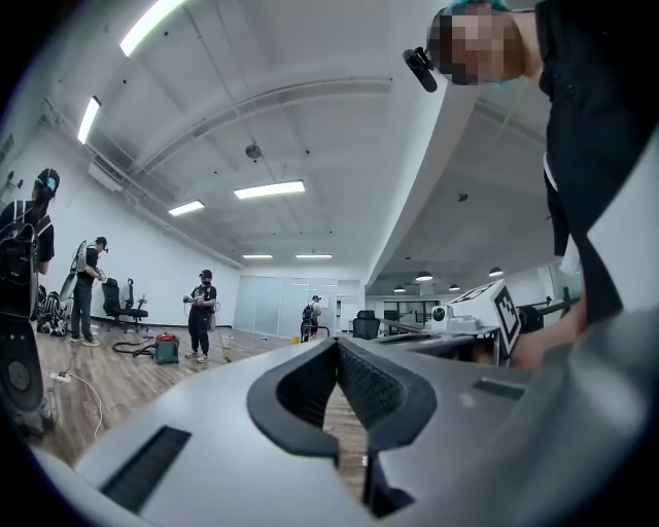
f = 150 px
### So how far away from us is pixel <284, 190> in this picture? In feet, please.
7.4 feet.

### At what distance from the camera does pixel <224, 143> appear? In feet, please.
6.9 feet.

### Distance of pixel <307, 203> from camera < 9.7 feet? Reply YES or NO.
NO.

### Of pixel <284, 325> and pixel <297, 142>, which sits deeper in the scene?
Pixel <284, 325>.

